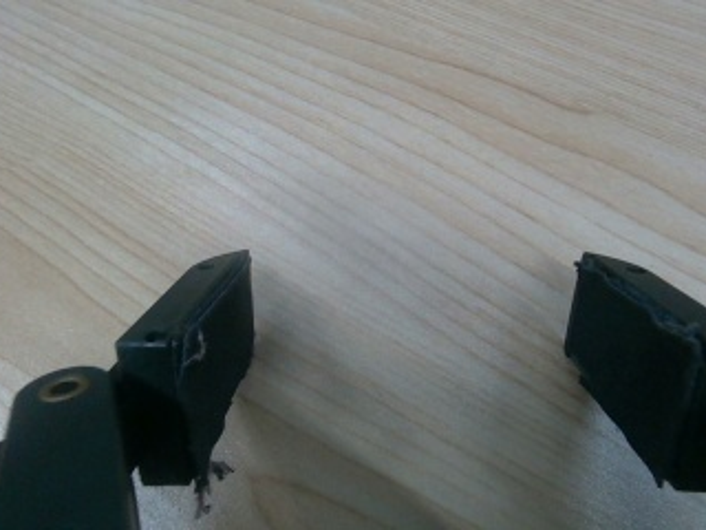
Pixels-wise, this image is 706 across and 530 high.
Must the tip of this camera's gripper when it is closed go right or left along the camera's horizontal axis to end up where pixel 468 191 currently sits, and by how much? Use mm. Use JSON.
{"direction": "right", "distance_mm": 19}

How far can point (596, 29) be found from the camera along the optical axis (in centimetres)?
15.5

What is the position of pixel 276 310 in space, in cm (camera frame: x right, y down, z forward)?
(-1.8, 1.1, 11.2)

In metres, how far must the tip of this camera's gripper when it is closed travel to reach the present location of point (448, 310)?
0.012

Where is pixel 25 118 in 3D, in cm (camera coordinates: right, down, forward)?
(-9.6, -4.3, 14.2)

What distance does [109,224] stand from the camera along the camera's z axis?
124 mm

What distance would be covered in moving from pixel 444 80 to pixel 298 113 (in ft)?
0.150

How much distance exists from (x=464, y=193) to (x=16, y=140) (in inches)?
5.00

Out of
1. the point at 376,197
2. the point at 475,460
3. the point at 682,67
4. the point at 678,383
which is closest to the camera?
the point at 678,383

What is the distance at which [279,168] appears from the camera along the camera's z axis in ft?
0.431

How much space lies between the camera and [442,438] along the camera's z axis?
9.8 cm

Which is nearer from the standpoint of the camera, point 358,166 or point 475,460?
point 475,460

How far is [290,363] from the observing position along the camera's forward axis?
0.349 ft

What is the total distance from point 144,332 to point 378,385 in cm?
5.4

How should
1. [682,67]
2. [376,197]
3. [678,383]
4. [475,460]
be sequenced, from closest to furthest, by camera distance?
1. [678,383]
2. [475,460]
3. [376,197]
4. [682,67]

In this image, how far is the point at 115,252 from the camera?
120 mm

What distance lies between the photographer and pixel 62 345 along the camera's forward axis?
0.357 ft

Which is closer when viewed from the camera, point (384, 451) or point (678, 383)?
point (678, 383)

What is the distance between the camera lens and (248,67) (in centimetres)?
15.0

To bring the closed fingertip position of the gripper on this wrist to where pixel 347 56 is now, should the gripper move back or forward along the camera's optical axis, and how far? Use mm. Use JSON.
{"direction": "forward", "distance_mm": 40}

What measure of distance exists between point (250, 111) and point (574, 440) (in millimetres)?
120

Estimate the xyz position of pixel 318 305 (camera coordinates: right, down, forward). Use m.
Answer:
(-0.008, 0.010, 0.112)

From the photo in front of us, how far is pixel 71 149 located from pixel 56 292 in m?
0.045

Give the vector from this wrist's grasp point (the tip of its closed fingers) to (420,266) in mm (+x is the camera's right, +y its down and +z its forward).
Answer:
(5, -6, 5)

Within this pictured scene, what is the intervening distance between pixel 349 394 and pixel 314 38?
0.115 m

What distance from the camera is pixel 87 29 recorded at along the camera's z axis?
0.160 metres

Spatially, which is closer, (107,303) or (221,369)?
(221,369)
